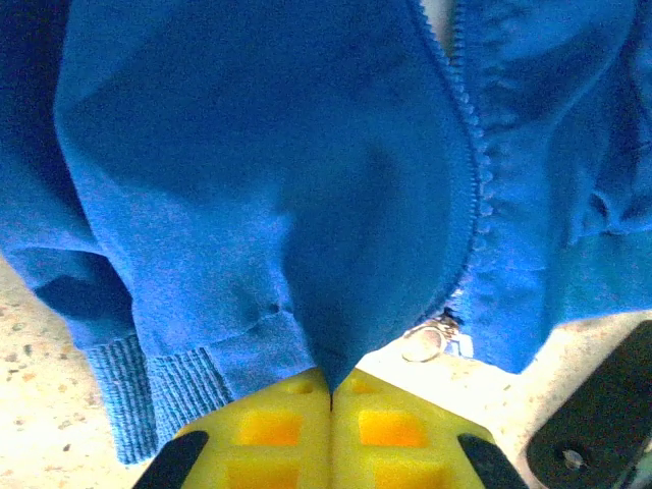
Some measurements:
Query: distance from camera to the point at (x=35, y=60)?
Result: ~96 millimeters
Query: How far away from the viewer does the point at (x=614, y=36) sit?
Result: ~171 millimeters
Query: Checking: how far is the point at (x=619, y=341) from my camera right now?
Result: ~270 millimeters
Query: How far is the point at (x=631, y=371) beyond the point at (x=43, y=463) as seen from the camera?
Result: ~136 millimeters
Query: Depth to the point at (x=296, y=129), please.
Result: ~121 millimeters
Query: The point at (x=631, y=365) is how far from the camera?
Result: ~251 millimeters
